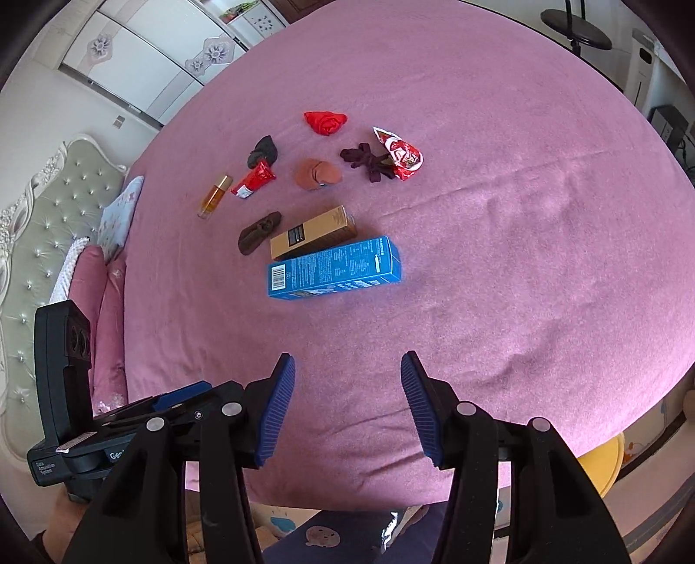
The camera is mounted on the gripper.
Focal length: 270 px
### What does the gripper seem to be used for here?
It seems to be held over a bed with small items laid out on it, perhaps ready to pick one up.

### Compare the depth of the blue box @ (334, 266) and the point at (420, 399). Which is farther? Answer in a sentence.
The blue box @ (334, 266) is further away.

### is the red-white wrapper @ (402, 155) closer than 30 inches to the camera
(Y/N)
Y

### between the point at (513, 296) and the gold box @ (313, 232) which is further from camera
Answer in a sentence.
It would be the gold box @ (313, 232).

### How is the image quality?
The scene is evenly lit and fairly clear, with a wide-angle view and dark corners.

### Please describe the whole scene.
A two-fingered gripper is held over a surface covered in pink cloth, where two boxes and several small items are grouped together. A tufted headboard and pillows are on the left, with white cabinets at the top left. A dark round seat is visible at the top right.

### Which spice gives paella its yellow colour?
Saffron

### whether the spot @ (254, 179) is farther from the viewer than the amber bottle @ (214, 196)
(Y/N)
N

